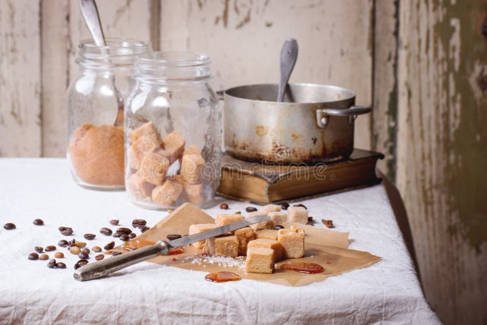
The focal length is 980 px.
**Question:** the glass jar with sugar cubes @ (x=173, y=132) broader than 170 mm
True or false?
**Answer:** False.

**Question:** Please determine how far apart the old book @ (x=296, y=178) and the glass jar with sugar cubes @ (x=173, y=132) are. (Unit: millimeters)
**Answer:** 151

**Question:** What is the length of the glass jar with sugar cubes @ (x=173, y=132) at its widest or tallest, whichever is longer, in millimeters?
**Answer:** 172

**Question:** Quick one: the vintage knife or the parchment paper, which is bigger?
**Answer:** parchment paper

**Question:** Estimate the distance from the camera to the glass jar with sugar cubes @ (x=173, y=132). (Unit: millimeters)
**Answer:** 1072

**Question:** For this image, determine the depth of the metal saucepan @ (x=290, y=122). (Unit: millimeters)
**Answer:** 1112

